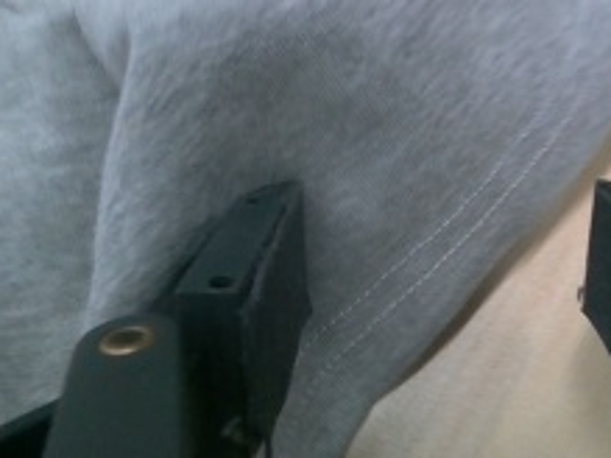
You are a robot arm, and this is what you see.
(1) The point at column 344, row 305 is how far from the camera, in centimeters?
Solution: 10.5 cm.
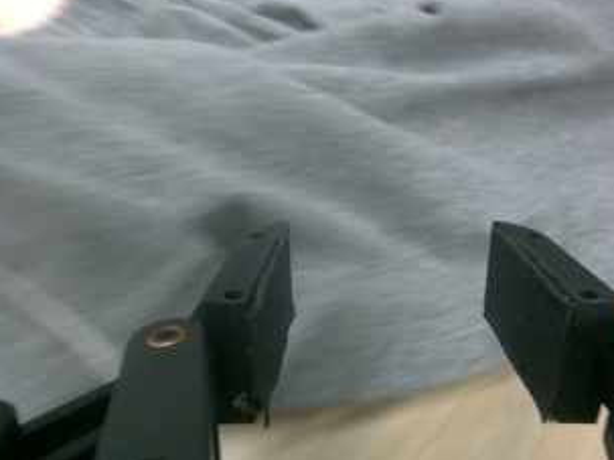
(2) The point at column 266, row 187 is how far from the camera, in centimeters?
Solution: 14.6 cm.
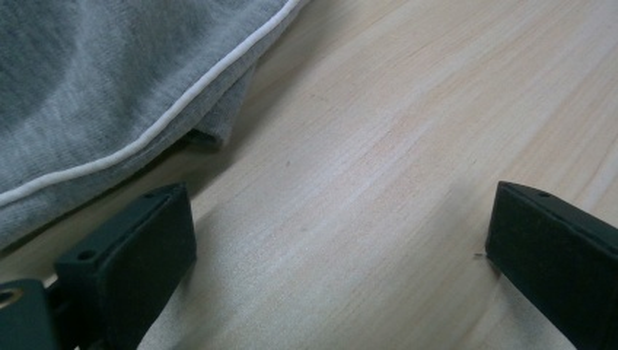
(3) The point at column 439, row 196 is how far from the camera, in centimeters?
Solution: 11.0 cm.
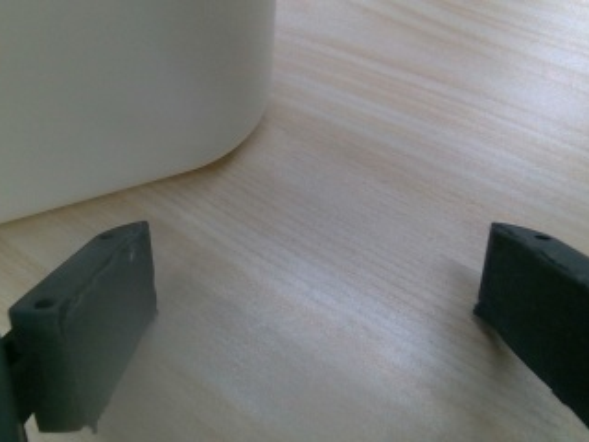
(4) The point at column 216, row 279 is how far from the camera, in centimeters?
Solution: 10.5 cm.
